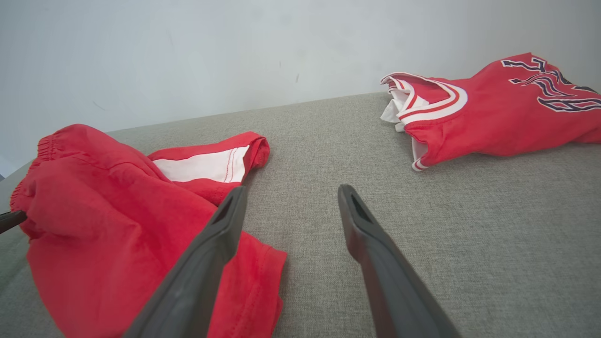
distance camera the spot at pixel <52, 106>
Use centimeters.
I'd say 61.9 cm.
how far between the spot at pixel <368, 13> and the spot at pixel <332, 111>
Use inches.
That's roughly 9.3 in.
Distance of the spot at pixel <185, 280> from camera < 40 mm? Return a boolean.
false
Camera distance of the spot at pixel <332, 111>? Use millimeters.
Looks like 324 mm.
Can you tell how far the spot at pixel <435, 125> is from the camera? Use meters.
It's about 0.193 m away.
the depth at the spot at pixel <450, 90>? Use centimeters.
Close to 24.1 cm.
